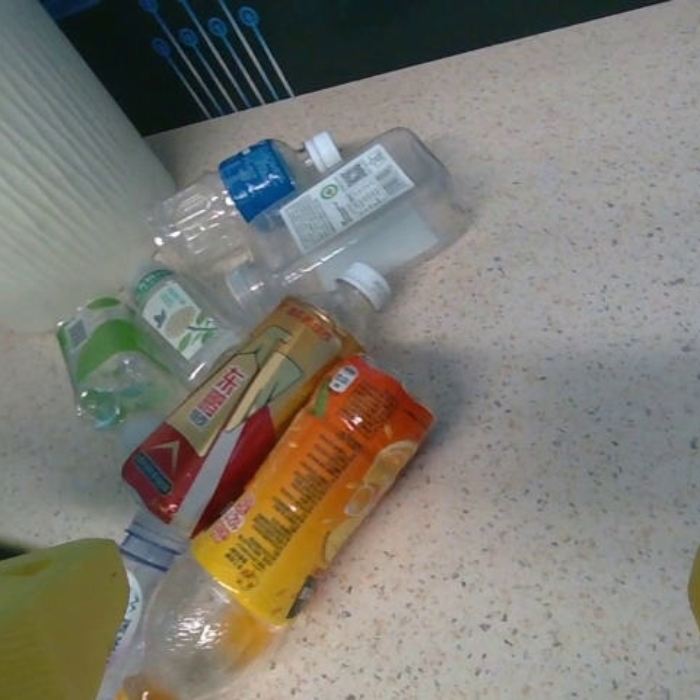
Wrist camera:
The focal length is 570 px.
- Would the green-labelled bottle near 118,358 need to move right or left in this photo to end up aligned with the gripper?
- Right
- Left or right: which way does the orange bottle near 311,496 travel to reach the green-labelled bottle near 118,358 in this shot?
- Left
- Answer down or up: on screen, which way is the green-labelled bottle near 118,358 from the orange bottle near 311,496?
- Up
